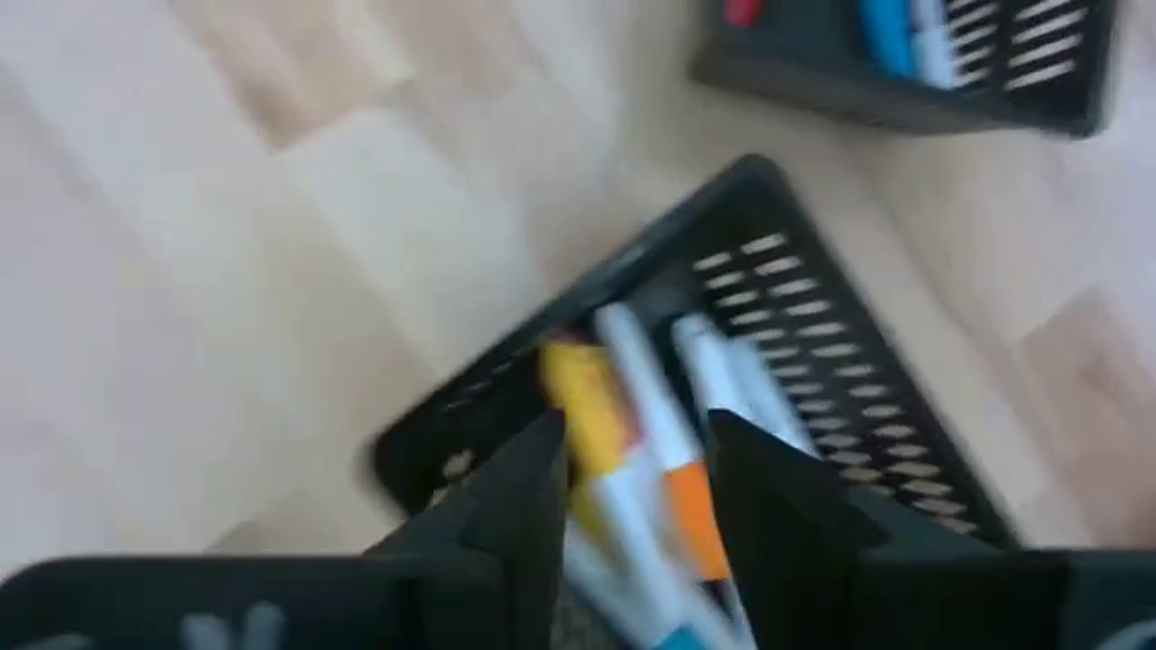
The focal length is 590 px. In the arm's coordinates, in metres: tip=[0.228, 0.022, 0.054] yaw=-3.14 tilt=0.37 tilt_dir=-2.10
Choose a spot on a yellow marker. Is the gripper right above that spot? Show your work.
Yellow marker: at (582, 407)
Going straight down, the gripper lands at: (593, 395)
Offset right in the image ~ -0.003 m
Offset up in the image ~ -0.002 m
Image right, in the arm's axes = (cos(yaw), sin(yaw)) = (cos(-3.14), sin(-3.14)) = (-1.000, -0.002)
Image up, in the arm's axes = (-sin(yaw), cos(yaw)) = (0.002, -1.000)
Move = offset right * image right + offset up * image up = -0.003 * (-1.000, -0.002) + (-0.002) * (0.002, -1.000) = (0.003, 0.002) m
Goal = tip + move = (0.228, 0.022) + (0.003, 0.002) = (0.231, 0.024) m
Distance to move = sqrt(0.003**2 + 0.002**2) = 0.004 m
Lined up (within 0.02 m)? 0.004 < 0.02, so yes
